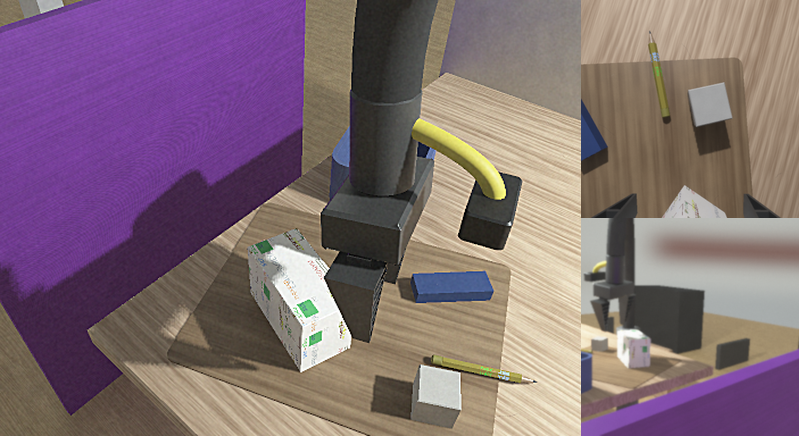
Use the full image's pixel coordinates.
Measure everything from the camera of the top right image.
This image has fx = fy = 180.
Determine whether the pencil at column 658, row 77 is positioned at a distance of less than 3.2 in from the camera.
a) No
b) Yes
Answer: a
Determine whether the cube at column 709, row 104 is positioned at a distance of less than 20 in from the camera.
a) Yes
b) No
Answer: a
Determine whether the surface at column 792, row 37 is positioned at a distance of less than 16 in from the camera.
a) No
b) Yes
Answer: b
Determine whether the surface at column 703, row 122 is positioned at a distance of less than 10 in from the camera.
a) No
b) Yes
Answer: b
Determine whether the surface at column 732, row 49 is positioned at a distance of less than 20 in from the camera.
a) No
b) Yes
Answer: b
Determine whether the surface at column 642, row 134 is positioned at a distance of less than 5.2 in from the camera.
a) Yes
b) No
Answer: b
